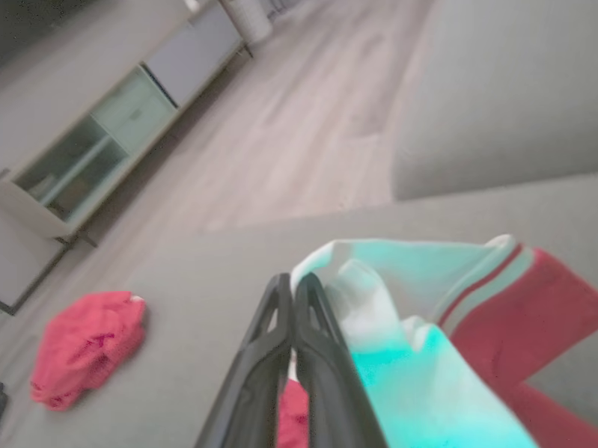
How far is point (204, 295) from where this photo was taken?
45.0 cm

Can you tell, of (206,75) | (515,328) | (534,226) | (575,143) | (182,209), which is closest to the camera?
(515,328)

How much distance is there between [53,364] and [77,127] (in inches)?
76.28

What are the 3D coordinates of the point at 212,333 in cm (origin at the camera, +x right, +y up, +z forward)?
(-9.4, -11.8, 38.7)

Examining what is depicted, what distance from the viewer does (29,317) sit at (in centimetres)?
177.7

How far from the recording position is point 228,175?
166.7 cm

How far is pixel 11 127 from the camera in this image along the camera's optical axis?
1.942 meters

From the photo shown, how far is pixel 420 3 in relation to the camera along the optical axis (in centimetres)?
189.1

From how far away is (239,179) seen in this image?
157.4 cm

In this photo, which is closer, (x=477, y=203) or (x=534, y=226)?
(x=534, y=226)

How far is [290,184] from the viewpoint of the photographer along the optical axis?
1332 mm

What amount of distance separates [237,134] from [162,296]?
1582 millimetres

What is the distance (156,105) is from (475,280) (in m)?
2.423

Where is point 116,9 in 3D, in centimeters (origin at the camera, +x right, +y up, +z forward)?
(-118.7, 139.5, 245.2)

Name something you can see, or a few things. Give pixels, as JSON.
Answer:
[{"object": "jersey", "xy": [447, 344]}]

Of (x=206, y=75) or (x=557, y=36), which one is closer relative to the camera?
(x=557, y=36)

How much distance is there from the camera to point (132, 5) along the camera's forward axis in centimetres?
254.6

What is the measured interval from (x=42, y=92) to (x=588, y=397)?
2609 mm
